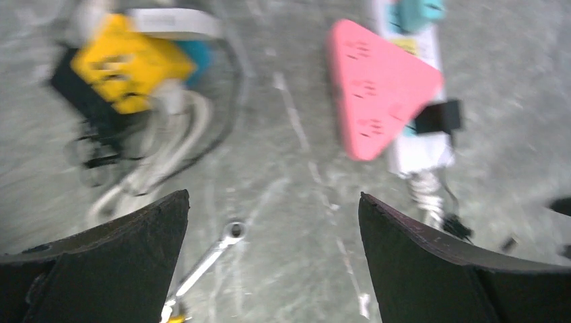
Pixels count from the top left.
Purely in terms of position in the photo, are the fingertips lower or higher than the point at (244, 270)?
higher
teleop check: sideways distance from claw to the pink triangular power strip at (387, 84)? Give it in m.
right 0.116
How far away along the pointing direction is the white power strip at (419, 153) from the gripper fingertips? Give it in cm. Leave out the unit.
15.5
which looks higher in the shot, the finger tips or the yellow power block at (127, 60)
the yellow power block at (127, 60)
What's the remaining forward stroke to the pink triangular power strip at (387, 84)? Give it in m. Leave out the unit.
0.185
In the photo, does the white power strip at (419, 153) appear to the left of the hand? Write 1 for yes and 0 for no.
0
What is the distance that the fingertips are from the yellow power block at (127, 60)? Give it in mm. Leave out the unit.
187
